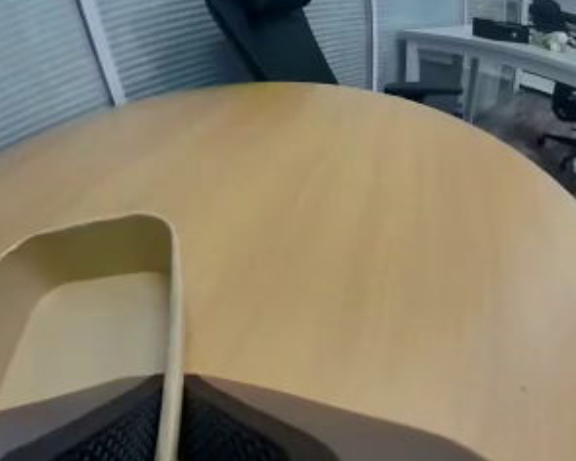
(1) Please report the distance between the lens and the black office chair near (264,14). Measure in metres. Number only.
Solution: 0.595
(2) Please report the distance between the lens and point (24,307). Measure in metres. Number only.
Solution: 0.120
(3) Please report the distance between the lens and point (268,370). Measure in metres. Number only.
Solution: 0.133
